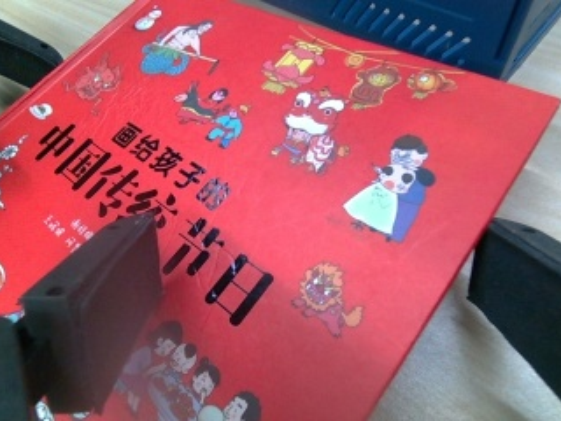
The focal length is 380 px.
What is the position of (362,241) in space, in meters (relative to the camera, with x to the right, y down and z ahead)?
(0.019, 0.007, 0.087)

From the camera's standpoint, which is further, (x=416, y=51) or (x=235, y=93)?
(x=416, y=51)

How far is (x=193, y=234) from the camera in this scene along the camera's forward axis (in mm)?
96

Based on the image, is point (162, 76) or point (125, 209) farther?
point (162, 76)

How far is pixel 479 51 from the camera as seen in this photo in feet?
0.419

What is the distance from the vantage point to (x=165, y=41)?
0.499ft

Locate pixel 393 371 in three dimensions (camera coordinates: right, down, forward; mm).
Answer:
(22, 31, 73)

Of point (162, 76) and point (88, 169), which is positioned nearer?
point (88, 169)

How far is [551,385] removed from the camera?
6.8cm

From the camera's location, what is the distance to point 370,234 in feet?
0.286

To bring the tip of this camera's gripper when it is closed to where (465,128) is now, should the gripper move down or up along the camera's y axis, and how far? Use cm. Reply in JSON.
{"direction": "up", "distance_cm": 2.7}

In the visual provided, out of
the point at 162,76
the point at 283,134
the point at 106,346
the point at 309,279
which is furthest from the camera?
the point at 162,76

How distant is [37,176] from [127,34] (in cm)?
7.7

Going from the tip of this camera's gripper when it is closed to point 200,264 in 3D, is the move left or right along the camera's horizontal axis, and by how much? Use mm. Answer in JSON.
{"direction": "left", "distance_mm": 28}

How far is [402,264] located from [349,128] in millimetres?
40

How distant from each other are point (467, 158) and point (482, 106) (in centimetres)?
1.7

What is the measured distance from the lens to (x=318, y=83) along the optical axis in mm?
115

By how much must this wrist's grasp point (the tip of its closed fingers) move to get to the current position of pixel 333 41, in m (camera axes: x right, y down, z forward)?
(0.009, -0.063, 0.014)

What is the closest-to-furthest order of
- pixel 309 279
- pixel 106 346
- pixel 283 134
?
pixel 106 346, pixel 309 279, pixel 283 134

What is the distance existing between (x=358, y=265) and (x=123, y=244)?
0.162ft

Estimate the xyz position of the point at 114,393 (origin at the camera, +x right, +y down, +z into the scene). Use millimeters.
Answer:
(-36, 39, 81)

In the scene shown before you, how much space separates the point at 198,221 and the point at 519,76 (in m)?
0.128

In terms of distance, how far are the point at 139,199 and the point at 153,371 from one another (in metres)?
0.045

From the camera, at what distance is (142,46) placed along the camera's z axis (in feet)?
0.506

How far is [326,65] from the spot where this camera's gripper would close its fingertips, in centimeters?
5.3

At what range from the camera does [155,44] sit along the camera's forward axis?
153 millimetres

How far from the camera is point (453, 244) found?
0.269 feet
